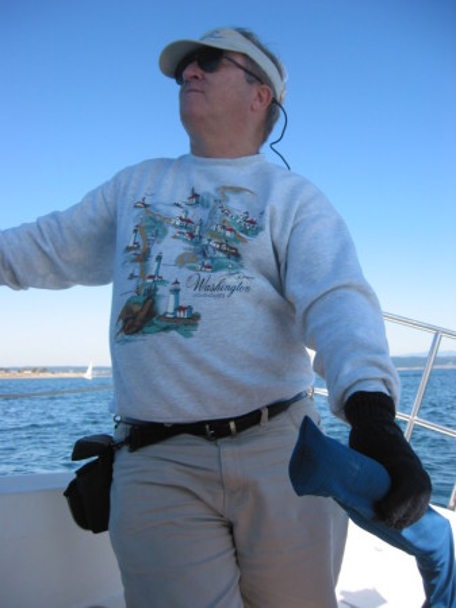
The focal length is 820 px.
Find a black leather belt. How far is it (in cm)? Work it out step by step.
Position in the image: (202, 427)
Edges: (122, 442), (303, 396)
Span in the image = √((303 - 122)² + (442 - 396)²) = 187 px
True span ≈ 37.0 cm
Distance from the camera = focal length × true span / span in the image = 820 × 37.0 / 187 = 162.2 cm
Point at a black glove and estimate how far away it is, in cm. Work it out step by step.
Position in the image: (391, 457)
Edges: (361, 392), (414, 522)
Span in the image = √((414 - 361)² + (522 - 392)²) = 140 px
True span ≈ 21.7 cm
Distance from the camera = focal length × true span / span in the image = 820 × 21.7 / 140 = 127.1 cm
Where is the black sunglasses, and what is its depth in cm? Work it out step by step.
Position in the image: (209, 64)
Edges: (179, 64), (261, 80)
Span in the image = √((261 - 179)² + (80 - 64)²) = 84 px
True span ≈ 19.1 cm
Distance from the camera = focal length × true span / span in the image = 820 × 19.1 / 84 = 186.5 cm
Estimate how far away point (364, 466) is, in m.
1.225
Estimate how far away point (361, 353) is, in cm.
140.5
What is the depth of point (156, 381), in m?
1.622
